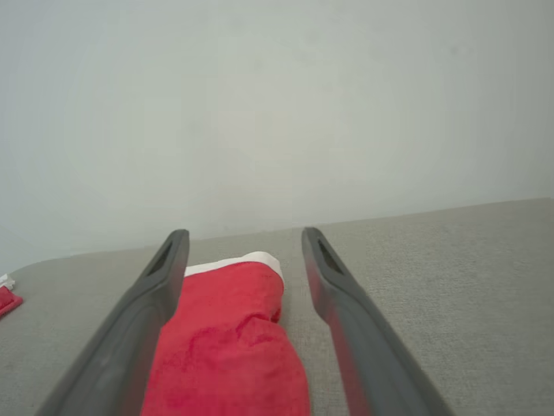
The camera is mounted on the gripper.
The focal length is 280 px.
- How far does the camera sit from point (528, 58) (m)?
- 0.475m
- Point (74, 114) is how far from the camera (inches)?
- 23.7in
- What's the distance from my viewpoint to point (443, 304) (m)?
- 0.255m
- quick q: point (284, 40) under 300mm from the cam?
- no
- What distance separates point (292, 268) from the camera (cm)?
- 34.4cm
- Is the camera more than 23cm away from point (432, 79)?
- yes
